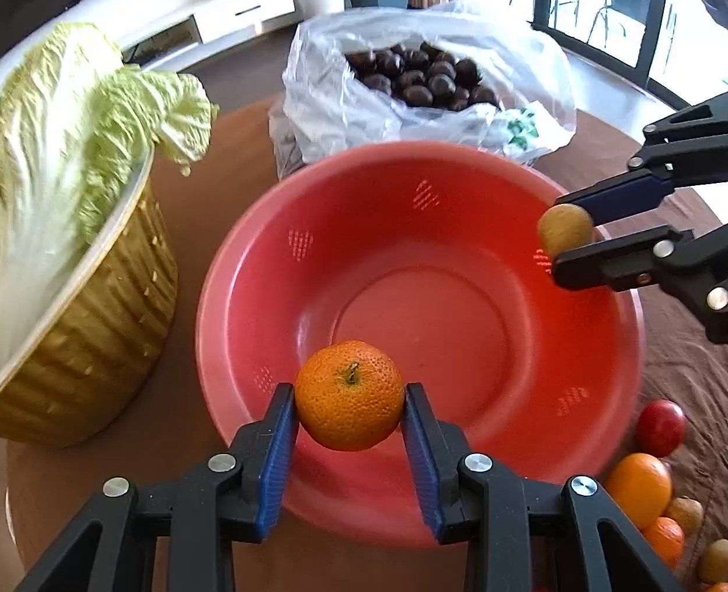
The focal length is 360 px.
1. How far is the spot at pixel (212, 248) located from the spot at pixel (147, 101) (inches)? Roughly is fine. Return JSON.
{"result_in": 5}
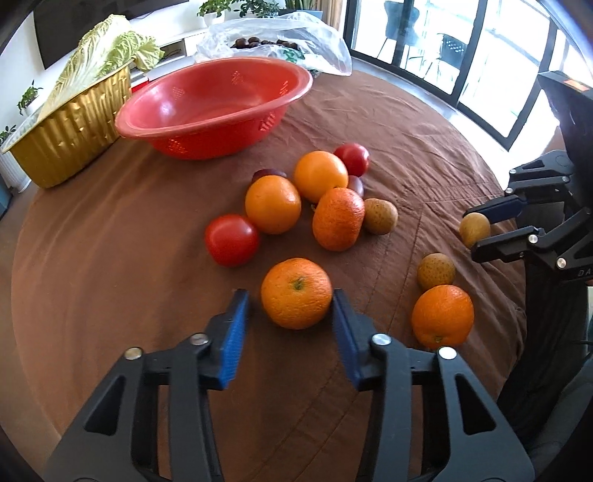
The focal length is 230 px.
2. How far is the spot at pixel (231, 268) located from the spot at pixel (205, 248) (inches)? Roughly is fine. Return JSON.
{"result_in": 1}
